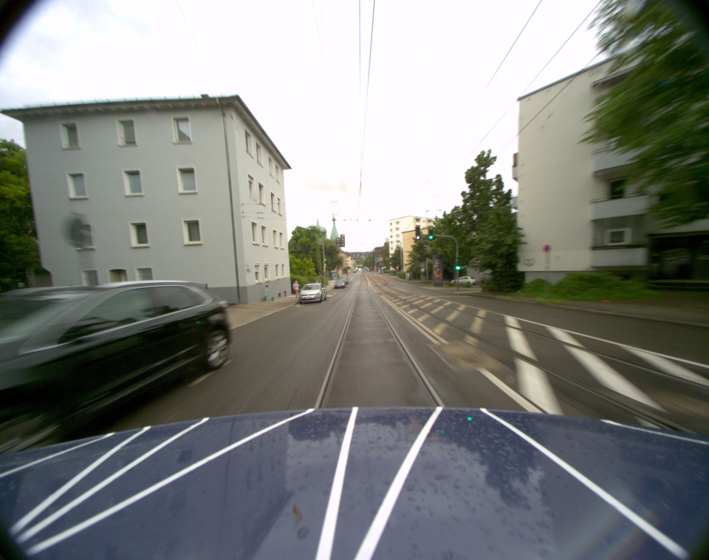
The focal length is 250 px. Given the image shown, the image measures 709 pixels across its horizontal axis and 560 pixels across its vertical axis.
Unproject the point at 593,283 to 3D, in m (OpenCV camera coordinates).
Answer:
(12.49, 0.03, 13.11)

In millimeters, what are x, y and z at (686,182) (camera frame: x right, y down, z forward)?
(8830, -2670, 6656)

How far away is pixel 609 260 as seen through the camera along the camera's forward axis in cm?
1422

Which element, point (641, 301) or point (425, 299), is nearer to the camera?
point (641, 301)

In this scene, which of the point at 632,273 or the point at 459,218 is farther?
the point at 459,218

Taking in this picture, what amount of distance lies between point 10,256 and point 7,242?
5.43 m

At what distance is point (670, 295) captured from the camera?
38.7ft

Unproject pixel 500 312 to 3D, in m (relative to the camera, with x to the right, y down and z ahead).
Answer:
(6.20, 1.28, 10.63)

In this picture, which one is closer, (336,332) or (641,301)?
(336,332)

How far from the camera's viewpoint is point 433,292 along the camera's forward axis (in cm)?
2558

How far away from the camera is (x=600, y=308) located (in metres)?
10.5

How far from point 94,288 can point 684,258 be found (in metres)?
37.7

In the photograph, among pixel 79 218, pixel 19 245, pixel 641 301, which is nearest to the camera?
pixel 641 301

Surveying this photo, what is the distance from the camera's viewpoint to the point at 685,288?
12413mm

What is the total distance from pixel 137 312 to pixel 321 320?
741 cm

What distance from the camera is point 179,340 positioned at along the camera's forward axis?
3.72 metres

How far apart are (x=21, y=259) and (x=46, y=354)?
28.1 m

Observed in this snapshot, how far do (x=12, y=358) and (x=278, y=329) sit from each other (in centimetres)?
711

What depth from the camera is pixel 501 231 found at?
1943cm

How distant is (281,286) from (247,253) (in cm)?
703

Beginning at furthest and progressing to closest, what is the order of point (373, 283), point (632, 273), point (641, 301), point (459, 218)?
point (373, 283), point (459, 218), point (632, 273), point (641, 301)

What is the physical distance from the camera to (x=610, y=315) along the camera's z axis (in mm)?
9048

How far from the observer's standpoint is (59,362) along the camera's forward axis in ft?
7.54
